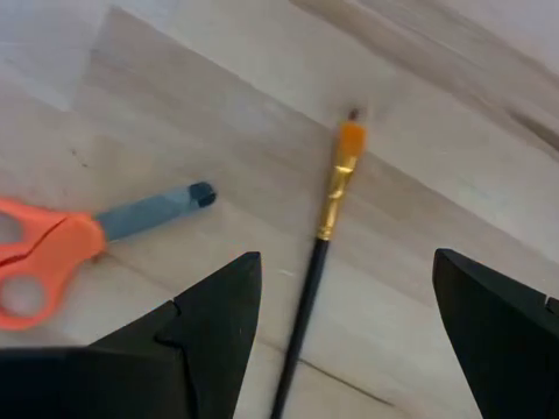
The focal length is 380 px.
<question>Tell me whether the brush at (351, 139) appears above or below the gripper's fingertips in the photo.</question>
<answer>above</answer>
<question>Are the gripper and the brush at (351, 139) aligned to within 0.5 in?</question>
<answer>no</answer>
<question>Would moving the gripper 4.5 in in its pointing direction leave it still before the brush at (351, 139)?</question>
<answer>no</answer>
